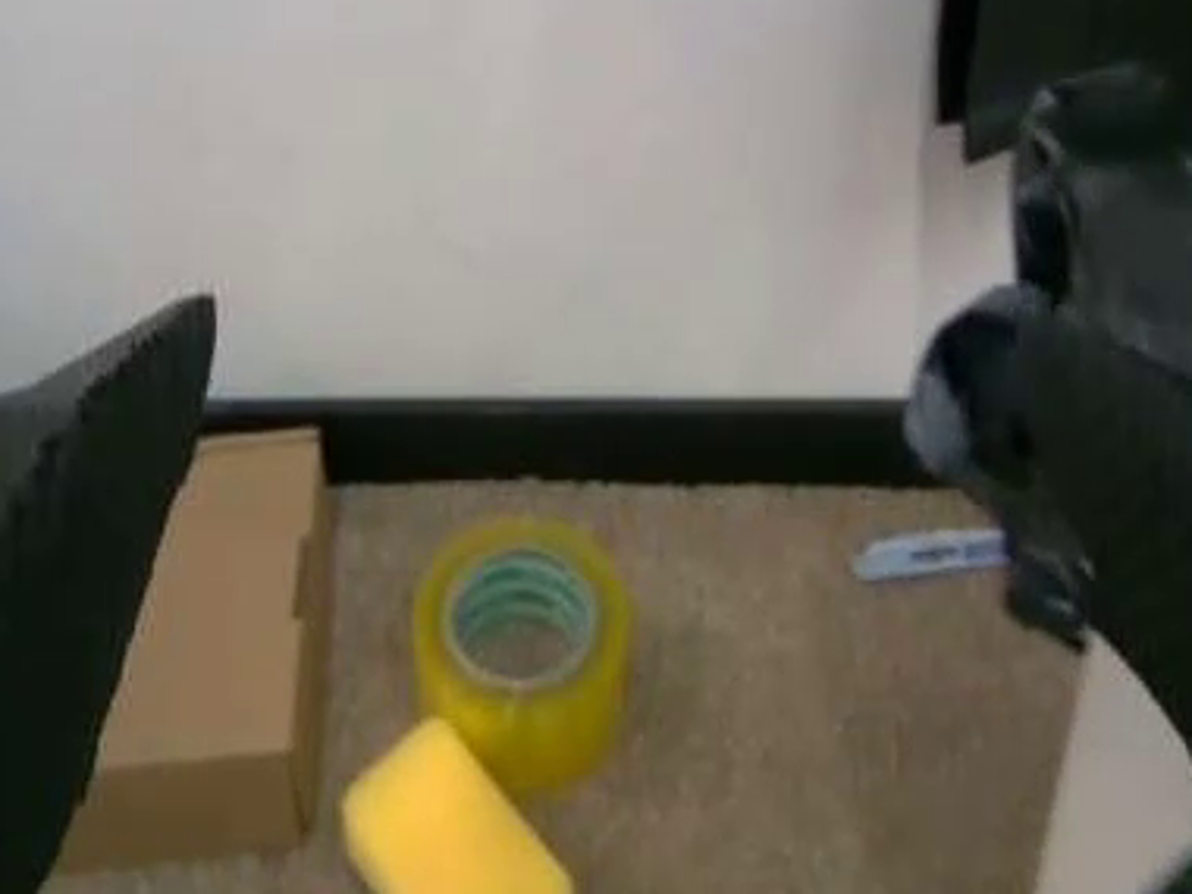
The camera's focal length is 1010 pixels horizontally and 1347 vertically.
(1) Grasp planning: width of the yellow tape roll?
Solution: ~0.115 meters
